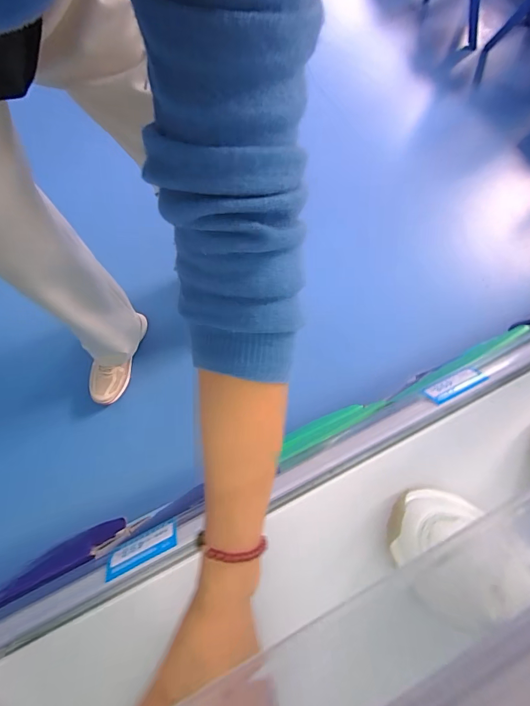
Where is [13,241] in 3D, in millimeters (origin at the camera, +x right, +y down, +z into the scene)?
(-374, -168, 529)

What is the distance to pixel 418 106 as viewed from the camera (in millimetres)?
1423

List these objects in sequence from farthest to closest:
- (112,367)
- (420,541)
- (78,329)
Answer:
(112,367) > (78,329) > (420,541)

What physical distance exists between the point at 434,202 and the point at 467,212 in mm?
137

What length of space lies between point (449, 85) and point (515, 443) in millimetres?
1615

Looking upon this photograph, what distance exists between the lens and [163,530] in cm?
40.2

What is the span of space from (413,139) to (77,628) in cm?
177.1

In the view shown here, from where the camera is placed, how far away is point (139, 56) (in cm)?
42.0

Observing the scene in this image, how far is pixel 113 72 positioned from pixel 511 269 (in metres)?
1.223

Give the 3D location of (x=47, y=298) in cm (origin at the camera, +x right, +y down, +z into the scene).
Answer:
(-37.8, -9.7, 62.5)

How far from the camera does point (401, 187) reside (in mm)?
1440

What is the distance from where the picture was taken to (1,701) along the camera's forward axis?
0.348 m

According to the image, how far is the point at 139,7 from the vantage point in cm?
14.6

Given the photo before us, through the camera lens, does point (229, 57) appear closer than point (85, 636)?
Yes

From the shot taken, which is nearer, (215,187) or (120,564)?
(215,187)

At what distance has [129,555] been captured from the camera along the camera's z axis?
0.390 metres

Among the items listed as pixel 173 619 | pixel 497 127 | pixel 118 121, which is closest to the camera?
pixel 173 619

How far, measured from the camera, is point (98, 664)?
1.296 feet

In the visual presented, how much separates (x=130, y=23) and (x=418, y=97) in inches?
57.68

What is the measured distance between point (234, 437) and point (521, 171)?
158.4 centimetres

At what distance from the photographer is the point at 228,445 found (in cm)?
25.5

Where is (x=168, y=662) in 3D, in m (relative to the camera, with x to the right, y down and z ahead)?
(-0.072, 0.229, 0.290)

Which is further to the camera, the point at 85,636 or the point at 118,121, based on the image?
the point at 118,121
